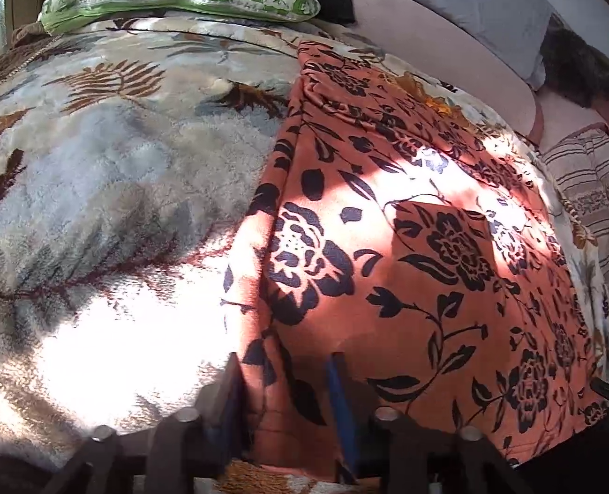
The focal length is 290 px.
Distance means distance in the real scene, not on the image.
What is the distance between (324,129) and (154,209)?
0.15 metres

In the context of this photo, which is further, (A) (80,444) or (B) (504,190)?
(B) (504,190)

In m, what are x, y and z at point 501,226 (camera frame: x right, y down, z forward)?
(0.222, -0.031, 0.268)

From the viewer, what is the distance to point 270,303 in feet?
0.42

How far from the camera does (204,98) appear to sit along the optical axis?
0.717 feet

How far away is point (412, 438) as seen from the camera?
0.06m

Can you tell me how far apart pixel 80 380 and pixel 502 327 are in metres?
0.27

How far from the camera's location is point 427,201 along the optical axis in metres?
0.23

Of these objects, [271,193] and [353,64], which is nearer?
[271,193]

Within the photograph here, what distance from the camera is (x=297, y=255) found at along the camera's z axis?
14.8cm

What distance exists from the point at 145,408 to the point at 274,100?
0.857 ft

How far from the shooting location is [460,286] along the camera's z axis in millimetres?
185

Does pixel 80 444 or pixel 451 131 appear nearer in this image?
pixel 80 444

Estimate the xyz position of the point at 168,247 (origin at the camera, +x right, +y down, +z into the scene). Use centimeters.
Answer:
(-6.7, -0.1, 13.1)

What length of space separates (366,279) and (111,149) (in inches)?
6.90

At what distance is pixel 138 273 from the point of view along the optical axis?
11.6cm

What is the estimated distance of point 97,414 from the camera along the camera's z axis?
81mm
